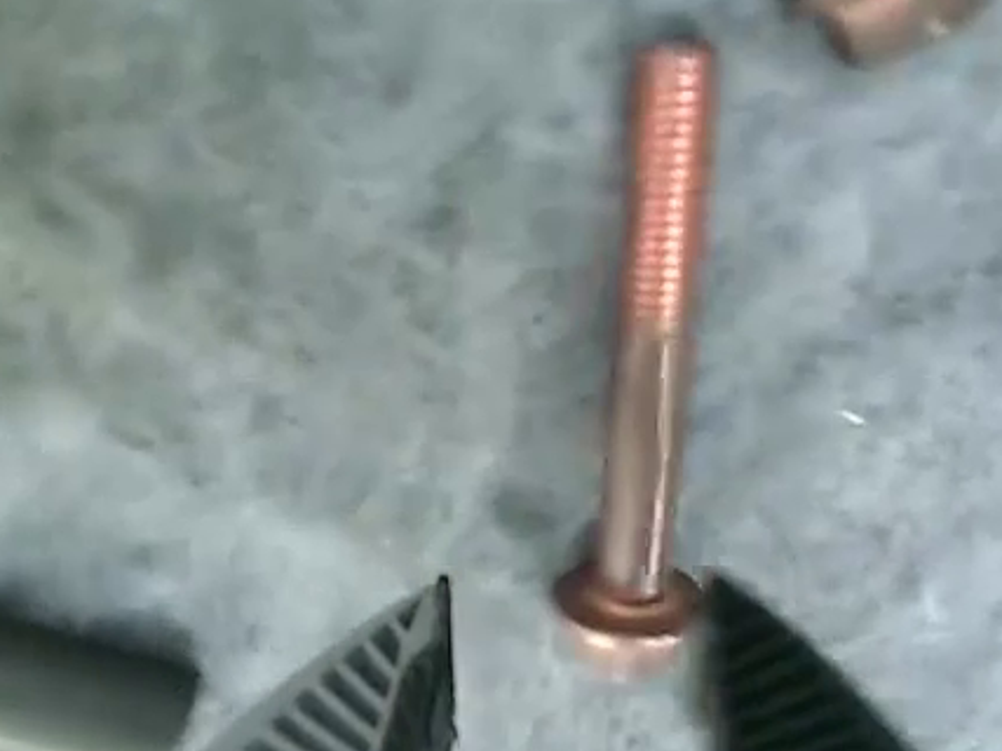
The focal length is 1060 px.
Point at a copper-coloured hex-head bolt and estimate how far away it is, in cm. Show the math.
Position in the image: (625, 597)
Opposite edges: (617, 660), (710, 47)
Span in the image = √((710 - 617)² + (660 - 47)²) = 620 px
Actual span ≈ 7.5 cm
Depth = focal length · actual span / span in the image = 1060 · 7.5 / 620 = 12.8 cm
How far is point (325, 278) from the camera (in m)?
0.124
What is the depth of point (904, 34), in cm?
10.7
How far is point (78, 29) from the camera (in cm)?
11.0
